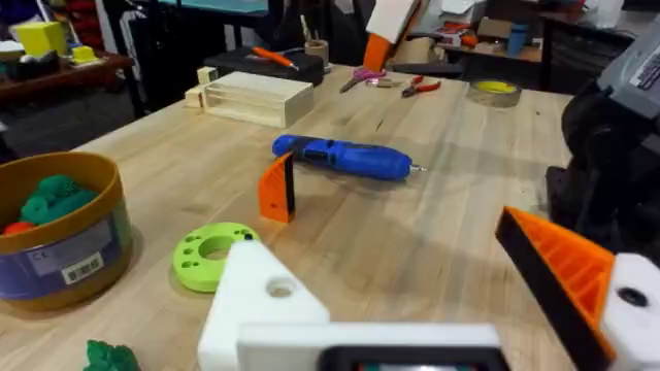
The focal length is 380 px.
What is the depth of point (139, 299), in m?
0.355
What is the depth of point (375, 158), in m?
0.510
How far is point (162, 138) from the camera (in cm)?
64.1
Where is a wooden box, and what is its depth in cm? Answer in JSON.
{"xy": [253, 98], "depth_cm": 68.8}
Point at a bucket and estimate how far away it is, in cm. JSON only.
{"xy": [62, 257], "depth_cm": 31.0}
